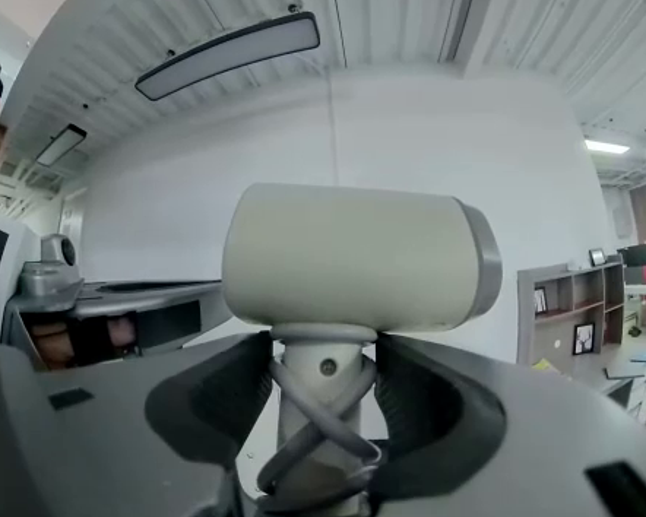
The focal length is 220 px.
Query: Tell me the distance between the camera and pixel [465, 91].
Options: 106.7 cm | 156.8 cm
Result: 106.7 cm
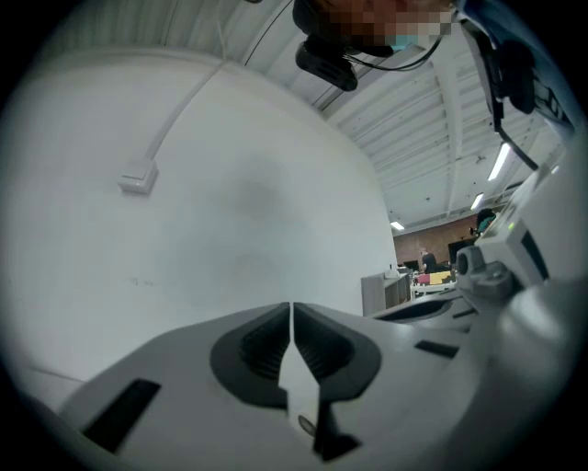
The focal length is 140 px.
Query: Tell me the distance between the camera and pixel [191, 320].
Options: 53.1 cm | 25.6 cm | 12.4 cm
Result: 25.6 cm
